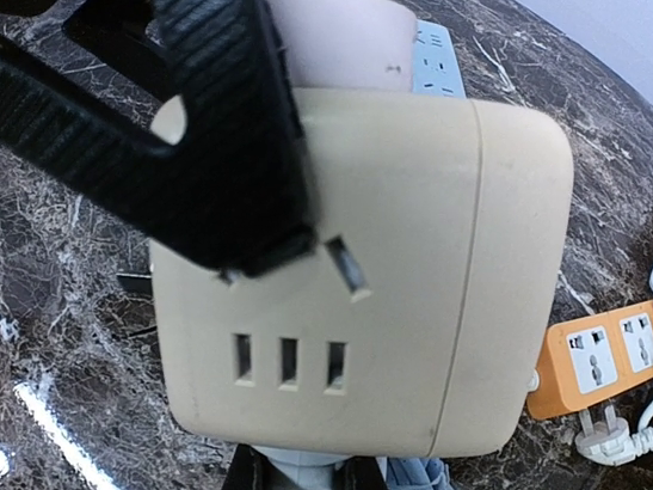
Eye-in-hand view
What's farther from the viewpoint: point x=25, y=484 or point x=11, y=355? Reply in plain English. Point x=11, y=355 is further away.
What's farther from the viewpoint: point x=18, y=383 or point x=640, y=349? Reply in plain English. Point x=640, y=349 is further away.
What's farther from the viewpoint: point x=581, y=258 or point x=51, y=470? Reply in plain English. Point x=581, y=258 is further away.
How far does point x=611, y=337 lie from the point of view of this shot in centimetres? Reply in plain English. Close to 19.4 centimeters.
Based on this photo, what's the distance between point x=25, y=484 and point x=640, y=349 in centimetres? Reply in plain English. They're about 34.8 centimeters apart.
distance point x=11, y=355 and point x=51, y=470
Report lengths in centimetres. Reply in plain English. The distance is about 6.4 centimeters.
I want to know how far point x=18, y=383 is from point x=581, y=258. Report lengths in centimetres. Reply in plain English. About 35.9 centimeters apart.
